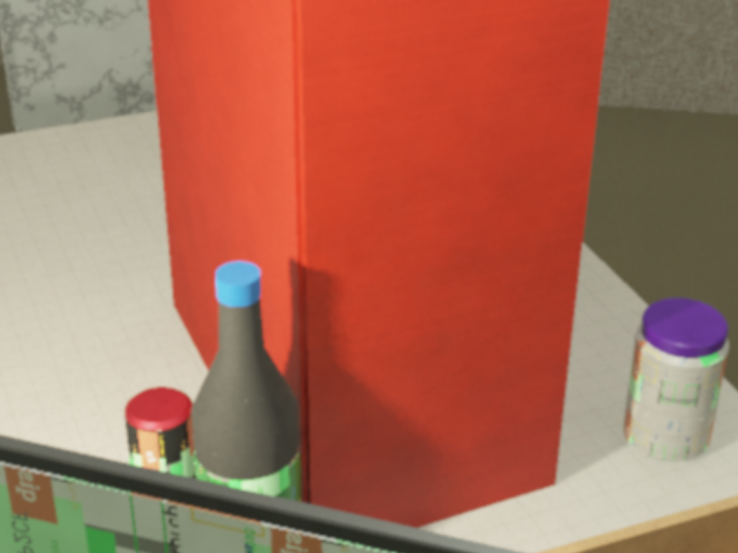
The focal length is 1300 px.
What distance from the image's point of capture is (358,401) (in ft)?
3.302

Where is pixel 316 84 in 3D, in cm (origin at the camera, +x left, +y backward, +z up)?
(3.4, -84.8, 12.5)

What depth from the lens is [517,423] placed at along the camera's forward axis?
1.091 meters

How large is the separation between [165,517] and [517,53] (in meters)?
0.475

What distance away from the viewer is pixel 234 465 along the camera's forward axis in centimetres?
92.9

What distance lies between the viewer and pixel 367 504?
106.9cm

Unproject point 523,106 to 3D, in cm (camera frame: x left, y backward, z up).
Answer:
(-11.0, -92.2, 12.2)

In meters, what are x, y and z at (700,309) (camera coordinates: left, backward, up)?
(-0.297, -1.152, -0.029)

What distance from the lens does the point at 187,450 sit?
3.416 ft

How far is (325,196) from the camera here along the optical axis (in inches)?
35.28

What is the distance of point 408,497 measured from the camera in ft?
3.559

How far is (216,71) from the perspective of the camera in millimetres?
1024

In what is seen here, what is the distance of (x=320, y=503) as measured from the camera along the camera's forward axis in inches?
41.21
